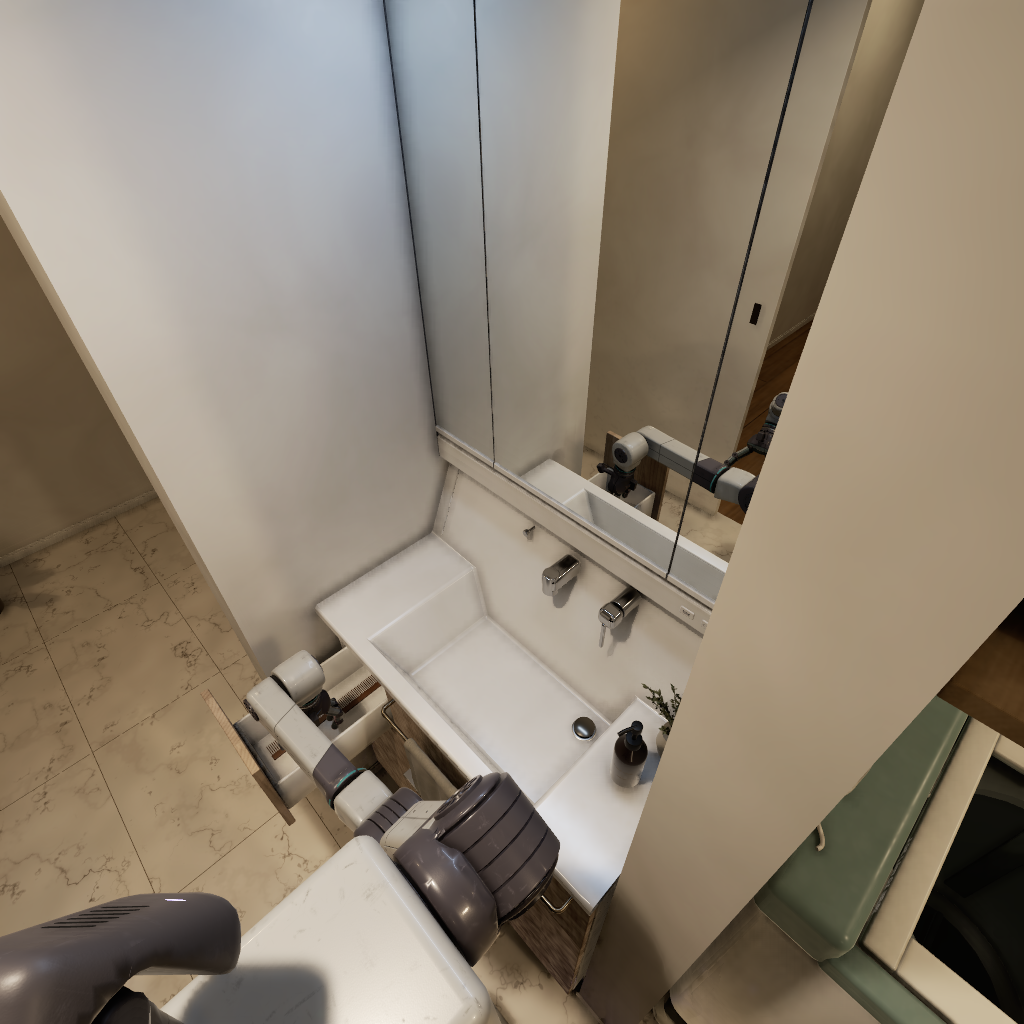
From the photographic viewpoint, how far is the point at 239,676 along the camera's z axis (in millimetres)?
2110

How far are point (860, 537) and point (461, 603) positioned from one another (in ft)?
3.640

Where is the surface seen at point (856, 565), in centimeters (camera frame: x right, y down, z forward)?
(18.2, 2.8, 30.8)

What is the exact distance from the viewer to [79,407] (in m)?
2.445

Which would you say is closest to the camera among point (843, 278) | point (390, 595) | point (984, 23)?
point (984, 23)

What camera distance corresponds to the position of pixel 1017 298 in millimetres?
209

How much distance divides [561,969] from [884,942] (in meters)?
0.784

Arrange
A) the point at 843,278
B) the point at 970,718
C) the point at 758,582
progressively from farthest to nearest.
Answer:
the point at 970,718
the point at 758,582
the point at 843,278

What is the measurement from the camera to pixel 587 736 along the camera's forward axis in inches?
45.40

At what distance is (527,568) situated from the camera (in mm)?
1263

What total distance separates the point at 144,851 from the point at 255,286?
5.552 feet

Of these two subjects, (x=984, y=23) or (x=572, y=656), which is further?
(x=572, y=656)

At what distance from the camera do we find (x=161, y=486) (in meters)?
0.940

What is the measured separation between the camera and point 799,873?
0.780 m

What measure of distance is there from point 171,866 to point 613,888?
1.399 m

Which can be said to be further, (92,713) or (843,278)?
(92,713)

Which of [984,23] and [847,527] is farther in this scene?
[847,527]

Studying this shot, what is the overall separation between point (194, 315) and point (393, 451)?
476 mm

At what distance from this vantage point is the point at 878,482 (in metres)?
0.278

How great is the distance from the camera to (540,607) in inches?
49.38

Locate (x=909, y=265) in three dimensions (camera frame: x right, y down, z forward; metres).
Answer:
(0.155, -0.096, 0.228)

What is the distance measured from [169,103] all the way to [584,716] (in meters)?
1.179

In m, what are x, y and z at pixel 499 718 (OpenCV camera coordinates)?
(-0.026, 0.423, 1.193)
